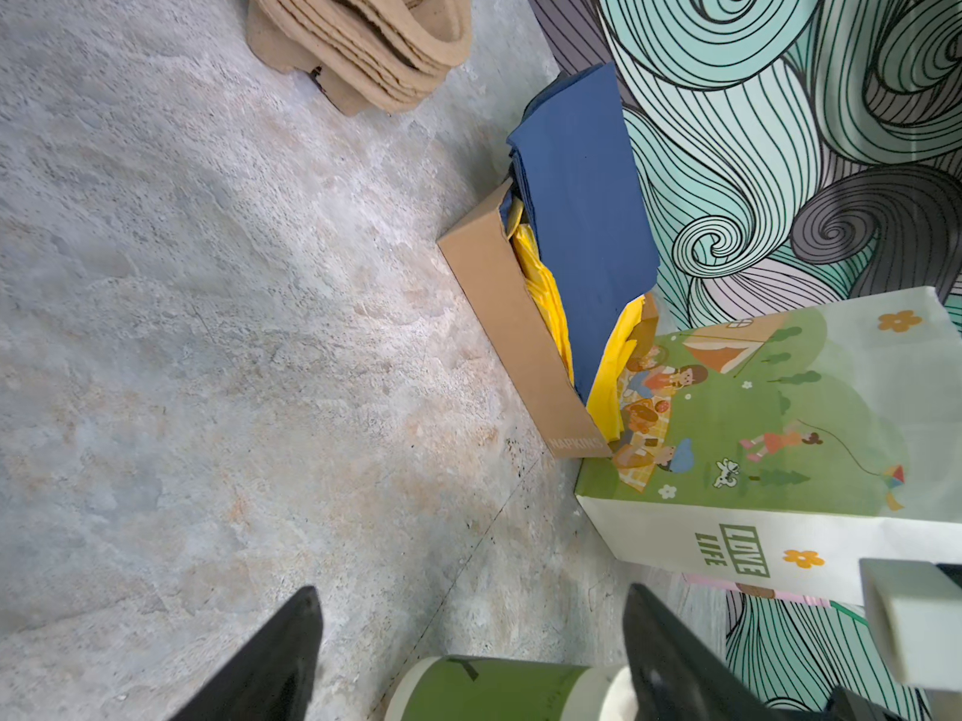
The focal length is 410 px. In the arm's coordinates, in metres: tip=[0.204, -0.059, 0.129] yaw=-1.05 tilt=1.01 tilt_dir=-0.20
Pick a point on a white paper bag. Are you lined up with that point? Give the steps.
White paper bag: at (810, 487)
Where the gripper would land, going straight down: (259, 541)
Error right in the picture: about 0.299 m
Error up in the picture: about 0.015 m
Picture right, in the arm's axes = (cos(yaw), sin(yaw)) = (cos(-1.05), sin(-1.05)) = (0.498, -0.867)
Picture up, in the arm's axes = (-sin(yaw), cos(yaw)) = (0.867, 0.498)
Move = error right * picture right + error up * picture up = 0.299 * (0.498, -0.867) + 0.015 * (0.867, 0.498) = (0.162, -0.252) m
Target = tip + move = (0.204, -0.059) + (0.162, -0.252) = (0.366, -0.311) m
Length of the move = sqrt(0.162^2 + (-0.252)^2) = 0.300 m
Lined up (within 0.02 m)? 0.300 >= 0.02, so no
